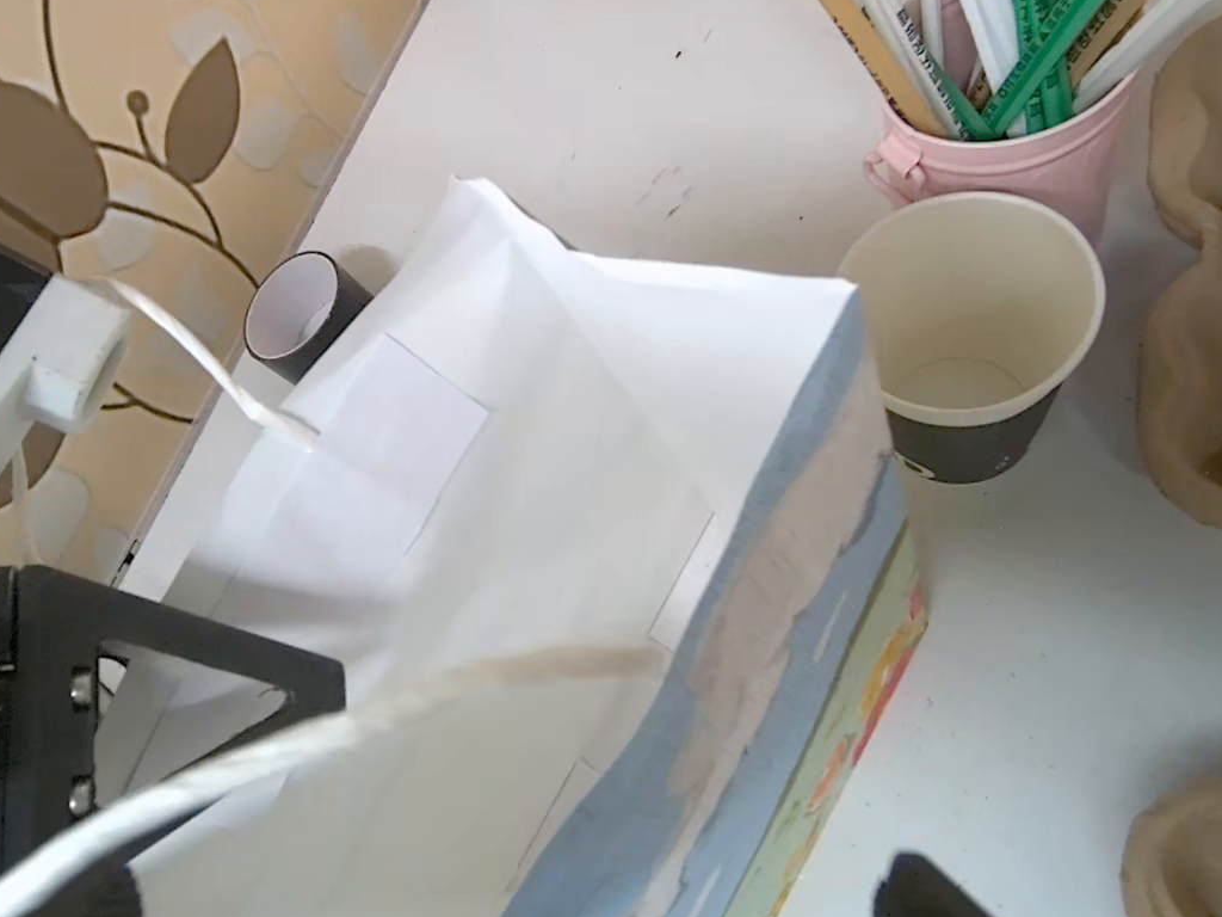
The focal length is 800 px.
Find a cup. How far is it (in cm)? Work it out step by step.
Location: (284, 309)
Endpoints: (256, 358), (339, 265)
Apparent size = √((339 - 256)² + (358 - 265)²) = 125 px
Real size ≈ 8.9 cm
Distance from the camera = focal length × real size / apparent size = 800 × 8.9 / 125 = 57.0 cm
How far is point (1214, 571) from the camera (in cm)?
31.9
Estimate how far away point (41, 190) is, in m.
0.58
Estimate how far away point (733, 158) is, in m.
0.50
